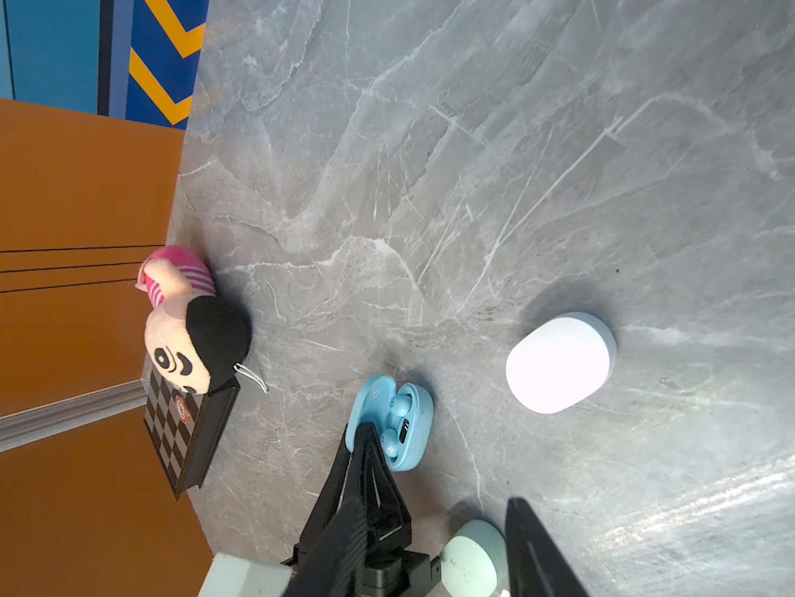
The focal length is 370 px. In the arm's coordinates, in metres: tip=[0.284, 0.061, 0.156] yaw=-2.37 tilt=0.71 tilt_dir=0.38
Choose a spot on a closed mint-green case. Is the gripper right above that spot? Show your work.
Closed mint-green case: pixel (472, 562)
Going straight down, the gripper lands at: (576, 372)
Gap right in the picture ≈ -0.057 m
Gap up in the picture ≈ -0.142 m
Picture right, in the arm's axes = (cos(yaw), sin(yaw)) = (cos(-2.37), sin(-2.37)) = (-0.717, -0.697)
Picture up, in the arm's axes = (-sin(yaw), cos(yaw)) = (0.697, -0.717)
Move = gap right * picture right + gap up * picture up = -0.057 * (-0.717, -0.697) + (-0.142) * (0.697, -0.717) = (-0.058, 0.142) m
Target = tip + move = (0.284, 0.061) + (-0.058, 0.142) = (0.226, 0.203) m
Length of the move = sqrt((-0.058)^2 + 0.142^2) = 0.153 m
Lined up (within 0.02 m)? 0.153 >= 0.02, so no
